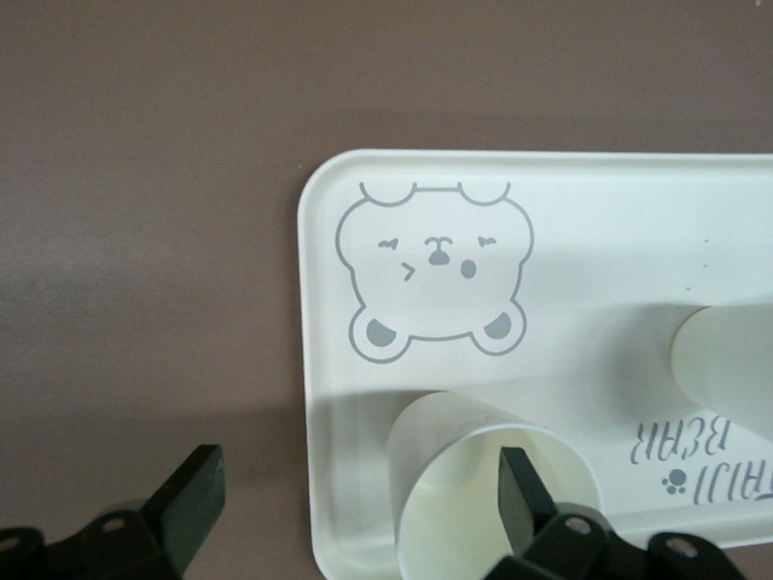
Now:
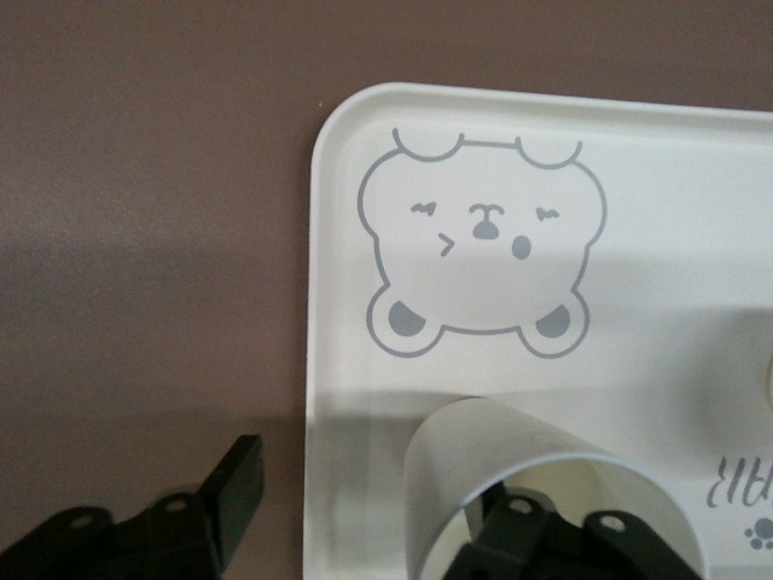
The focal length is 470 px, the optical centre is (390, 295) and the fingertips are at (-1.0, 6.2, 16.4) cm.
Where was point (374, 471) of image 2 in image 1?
[363, 456]
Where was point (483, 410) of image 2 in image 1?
[446, 400]
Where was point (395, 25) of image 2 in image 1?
[358, 101]
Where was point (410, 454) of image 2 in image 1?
[390, 440]
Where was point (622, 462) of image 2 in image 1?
[545, 430]
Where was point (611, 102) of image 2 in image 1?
[529, 152]
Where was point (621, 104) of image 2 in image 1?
[536, 154]
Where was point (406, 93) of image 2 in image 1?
[369, 156]
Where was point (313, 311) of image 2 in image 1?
[306, 332]
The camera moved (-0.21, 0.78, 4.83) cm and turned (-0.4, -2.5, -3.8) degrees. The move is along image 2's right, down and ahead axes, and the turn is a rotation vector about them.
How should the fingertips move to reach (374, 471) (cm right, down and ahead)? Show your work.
Match in image 1: (363, 456)
Lens distortion: small
Corrected for the turn = (363, 456) rotated by (0.4, 2.5, 3.8) degrees = (373, 451)
Disparity in y = 451 - 471 = -20 px
Pixels from centre = 451 - 295 = 156 px
Depth = (focal length * move down - pixels from centre * move ahead) / disparity = (470 * 0.78 - 156 * 4.83) / (-20) = (366.6 - 753.48) / (-20) = -386.88 / (-20) = 19.3 cm
Right of the camera = (x - centre x) * depth / focal length = (374 - 390) * 19.3 / 470 = -0.7 cm
Down from the camera = (y - centre y) * depth / focal length = (471 - 295) * 19.3 / 470 = 7.2 cm
From the fingertips = (right, down, depth) - fingertips = (-0.7, 7.2, 19.3) - (-1.0, 6.2, 16.4) = (0.3, 1.0, 2.9) cm
Between the fingers? no
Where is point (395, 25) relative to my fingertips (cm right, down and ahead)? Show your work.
Match in image 1: (358, 101)
Lens distortion: small
Corrected for the turn = (358, 101) rotated by (0.4, 2.5, 3.8) degrees = (392, 96)
Disparity in y = 96 - 25 = 71 px
Pixels from centre = 96 - 295 = -199 px
Depth = (focal length * move down - pixels from centre * move ahead) / disparity = (470 * 0.78 - (-199) * 4.83) / 71 = (366.6 - (-961.17)) / 71 = 1327.77 / 71 = 18.7 cm
Right of the camera = (x - centre x) * depth / focal length = (395 - 390) * 18.7 / 470 = 0.2 cm
Down from the camera = (y - centre y) * depth / focal length = (25 - 295) * 18.7 / 470 = -10.7 cm
From the fingertips = (right, down, depth) - fingertips = (0.2, -10.7, 18.7) - (-1.0, 6.2, 16.4) = (1.2, -16.9, 2.3) cm
Between the fingers? no
